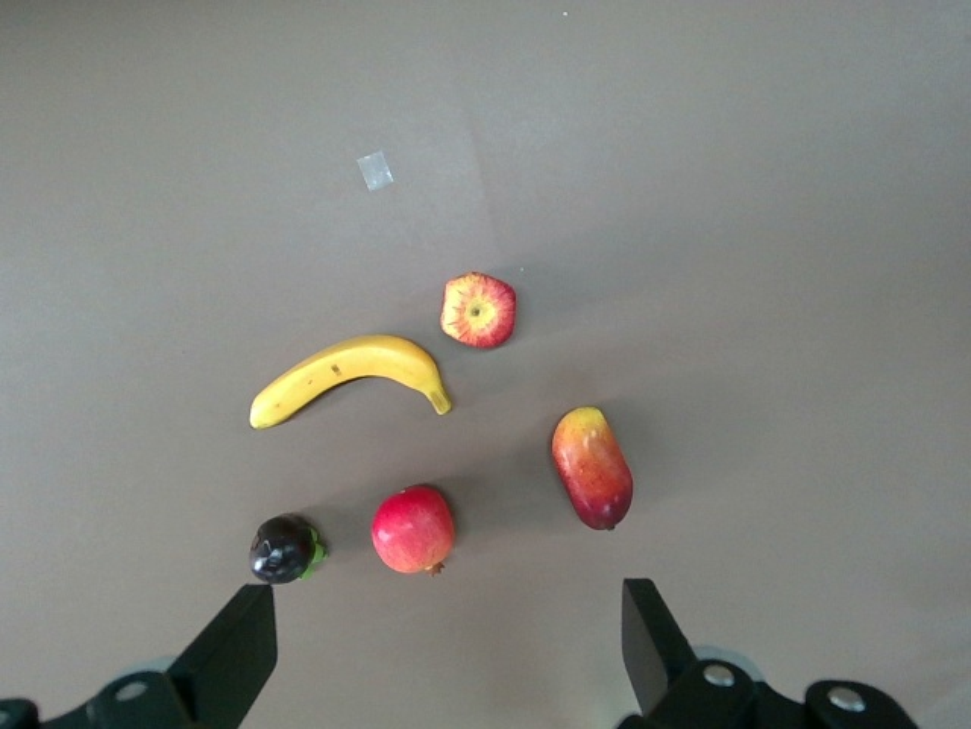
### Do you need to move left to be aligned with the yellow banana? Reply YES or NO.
YES

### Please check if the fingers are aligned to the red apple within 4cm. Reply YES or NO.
NO

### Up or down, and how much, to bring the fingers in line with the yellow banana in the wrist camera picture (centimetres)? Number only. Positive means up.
+2.8

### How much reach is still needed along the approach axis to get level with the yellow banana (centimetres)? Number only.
37.3

